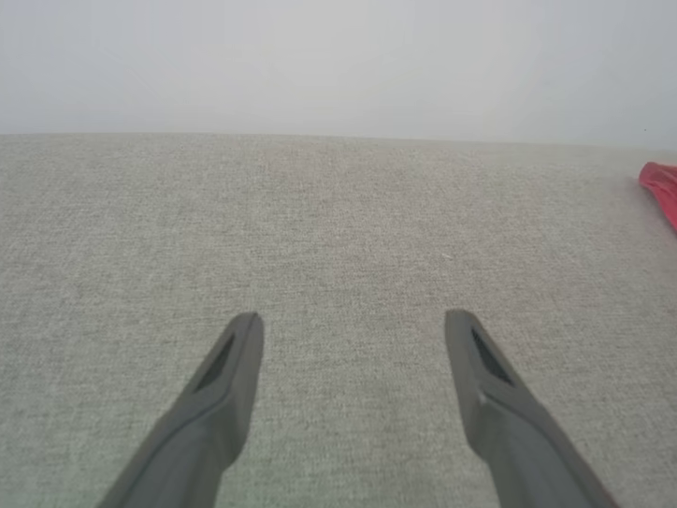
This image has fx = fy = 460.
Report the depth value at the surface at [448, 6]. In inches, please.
17.5 inches

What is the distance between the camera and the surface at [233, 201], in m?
0.255 metres

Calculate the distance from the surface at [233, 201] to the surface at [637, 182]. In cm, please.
24.6 centimetres

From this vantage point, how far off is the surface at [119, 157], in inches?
11.8 inches

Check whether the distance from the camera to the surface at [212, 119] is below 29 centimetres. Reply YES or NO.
NO

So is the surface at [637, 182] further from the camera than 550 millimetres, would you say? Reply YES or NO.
NO

